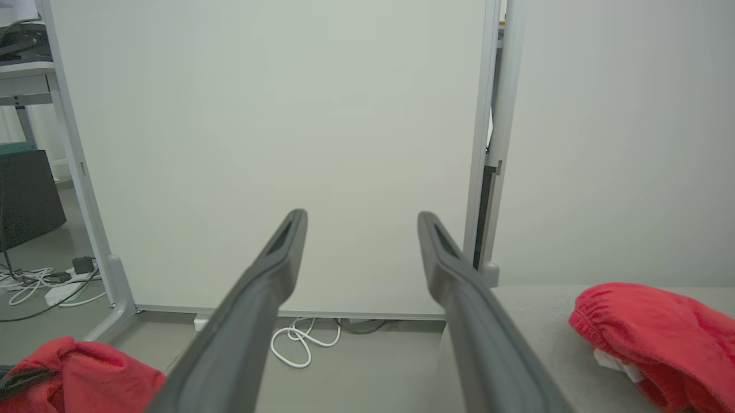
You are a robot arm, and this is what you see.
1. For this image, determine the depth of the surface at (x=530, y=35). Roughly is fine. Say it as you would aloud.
five hundred fifty millimetres
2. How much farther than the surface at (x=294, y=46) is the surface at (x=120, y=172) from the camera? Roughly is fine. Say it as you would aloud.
one hundred fifteen millimetres
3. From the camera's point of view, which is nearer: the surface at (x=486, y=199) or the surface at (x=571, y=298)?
the surface at (x=571, y=298)
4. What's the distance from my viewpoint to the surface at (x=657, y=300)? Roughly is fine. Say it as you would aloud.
two hundred twenty-eight millimetres
